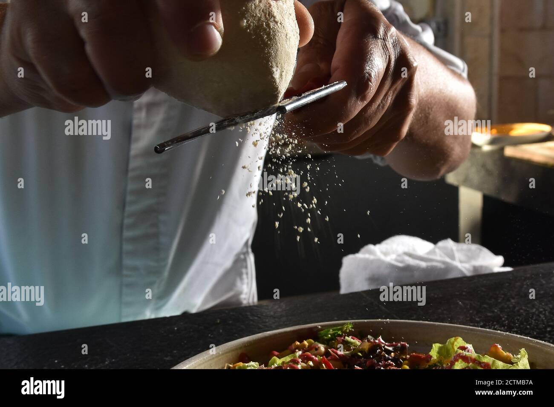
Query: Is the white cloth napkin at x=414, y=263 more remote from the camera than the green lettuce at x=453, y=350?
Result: Yes
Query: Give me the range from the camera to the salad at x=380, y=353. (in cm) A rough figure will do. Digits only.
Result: 72
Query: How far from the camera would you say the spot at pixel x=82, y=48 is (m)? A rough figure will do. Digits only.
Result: 0.61
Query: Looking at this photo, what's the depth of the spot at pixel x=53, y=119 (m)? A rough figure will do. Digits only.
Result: 0.94
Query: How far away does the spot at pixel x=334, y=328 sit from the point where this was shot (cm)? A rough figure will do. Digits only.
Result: 74
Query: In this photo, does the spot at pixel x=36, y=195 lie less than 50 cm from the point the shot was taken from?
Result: No
